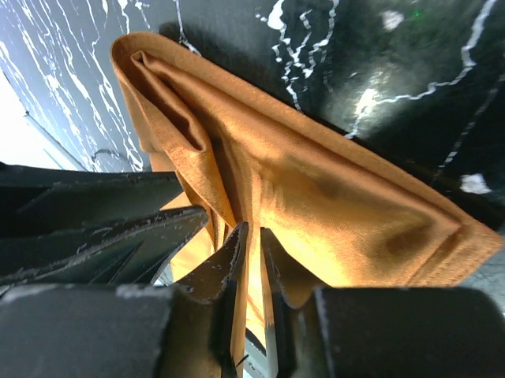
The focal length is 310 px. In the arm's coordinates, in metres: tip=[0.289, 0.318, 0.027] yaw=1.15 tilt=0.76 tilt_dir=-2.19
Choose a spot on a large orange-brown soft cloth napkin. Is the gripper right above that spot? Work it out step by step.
Large orange-brown soft cloth napkin: at (253, 161)
Going straight down, the gripper lands at: (267, 219)
Gap right in the image ≈ -0.007 m
Gap up in the image ≈ 0.034 m
Image right, in the arm's axes = (cos(yaw), sin(yaw)) = (cos(1.15), sin(1.15)) = (0.408, 0.913)
Image up, in the arm's axes = (-sin(yaw), cos(yaw)) = (-0.913, 0.408)
Move = gap right * image right + gap up * image up = -0.007 * (0.408, 0.913) + 0.034 * (-0.913, 0.408) = (-0.034, 0.007) m
Target = tip + move = (0.289, 0.318) + (-0.034, 0.007) = (0.255, 0.325) m
Distance to move = sqrt((-0.034)^2 + 0.007^2) = 0.035 m
Lined up (within 0.02 m)? 0.035 >= 0.02, so no
